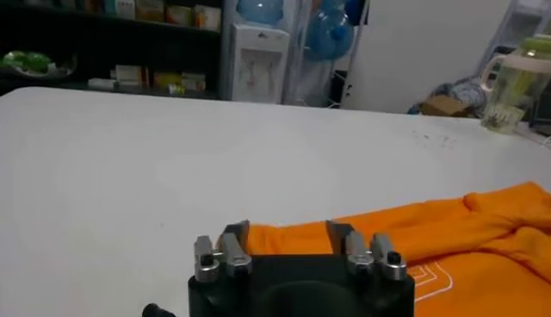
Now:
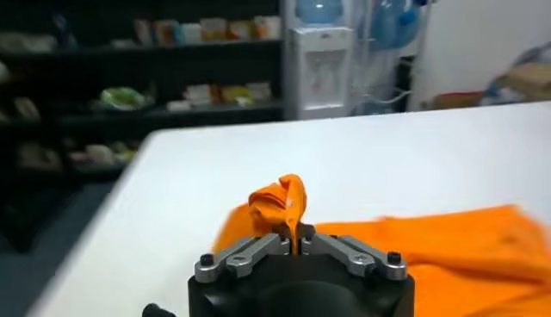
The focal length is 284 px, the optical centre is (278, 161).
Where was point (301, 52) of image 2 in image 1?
[237, 48]
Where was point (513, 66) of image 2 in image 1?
[430, 96]
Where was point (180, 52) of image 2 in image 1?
[110, 27]
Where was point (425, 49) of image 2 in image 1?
[356, 68]
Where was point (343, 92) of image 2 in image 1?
[277, 94]
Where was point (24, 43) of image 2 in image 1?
out of view
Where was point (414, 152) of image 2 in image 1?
[292, 138]
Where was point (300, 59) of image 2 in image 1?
[235, 55]
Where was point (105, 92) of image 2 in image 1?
[10, 54]
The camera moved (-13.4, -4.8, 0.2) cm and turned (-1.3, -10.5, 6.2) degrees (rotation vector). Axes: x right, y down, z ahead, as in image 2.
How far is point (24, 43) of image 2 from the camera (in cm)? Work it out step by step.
Same point in image 1: out of view, so can't triangulate
Estimated depth ~ 154.1 cm
